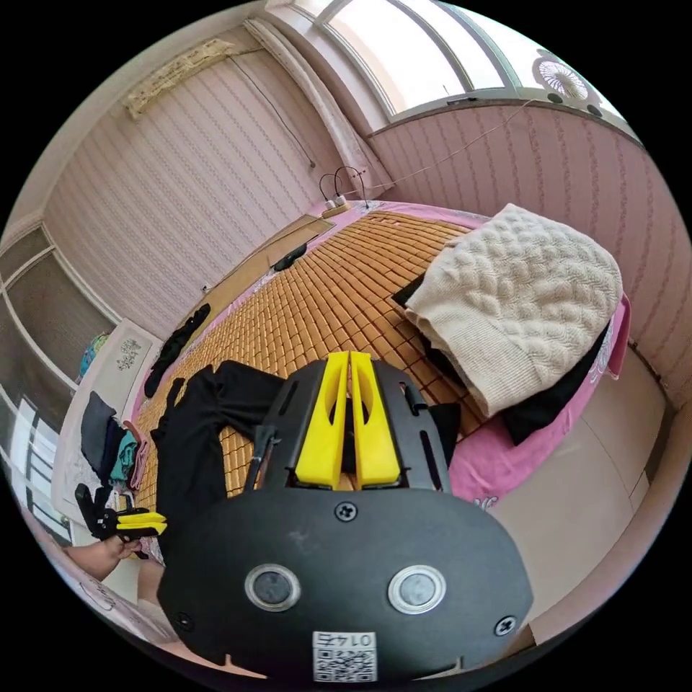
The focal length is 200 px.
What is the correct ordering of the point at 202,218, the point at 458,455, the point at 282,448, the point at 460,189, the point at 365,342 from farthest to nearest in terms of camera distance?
1. the point at 202,218
2. the point at 460,189
3. the point at 365,342
4. the point at 458,455
5. the point at 282,448

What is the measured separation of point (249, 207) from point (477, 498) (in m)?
2.229

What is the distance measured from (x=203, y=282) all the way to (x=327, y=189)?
153.5cm

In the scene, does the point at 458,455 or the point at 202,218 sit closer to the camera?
the point at 458,455

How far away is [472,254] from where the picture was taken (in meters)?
0.227

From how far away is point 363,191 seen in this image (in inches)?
55.53

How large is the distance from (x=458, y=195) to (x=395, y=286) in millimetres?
1192

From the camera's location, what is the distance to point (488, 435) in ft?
0.635

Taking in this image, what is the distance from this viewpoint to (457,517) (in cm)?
3.9

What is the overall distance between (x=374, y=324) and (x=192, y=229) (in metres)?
2.050

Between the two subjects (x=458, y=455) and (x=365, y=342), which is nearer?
(x=458, y=455)

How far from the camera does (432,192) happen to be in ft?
3.641

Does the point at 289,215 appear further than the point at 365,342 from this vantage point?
Yes

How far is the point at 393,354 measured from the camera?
32.5cm

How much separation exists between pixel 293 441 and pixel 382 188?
2054 millimetres

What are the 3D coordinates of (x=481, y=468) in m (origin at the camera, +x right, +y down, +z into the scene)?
(0.161, 0.132, 0.179)

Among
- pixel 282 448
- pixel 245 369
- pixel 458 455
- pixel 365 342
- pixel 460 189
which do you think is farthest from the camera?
pixel 460 189

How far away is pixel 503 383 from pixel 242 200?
7.089 ft

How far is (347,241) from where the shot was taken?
708mm

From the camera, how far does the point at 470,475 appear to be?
182 millimetres

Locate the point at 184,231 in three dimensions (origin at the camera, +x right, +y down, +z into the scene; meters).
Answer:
(-1.460, -1.125, 1.320)

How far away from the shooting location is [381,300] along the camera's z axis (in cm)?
41.8

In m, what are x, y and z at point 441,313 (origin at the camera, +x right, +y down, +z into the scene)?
(0.126, -0.051, 0.237)
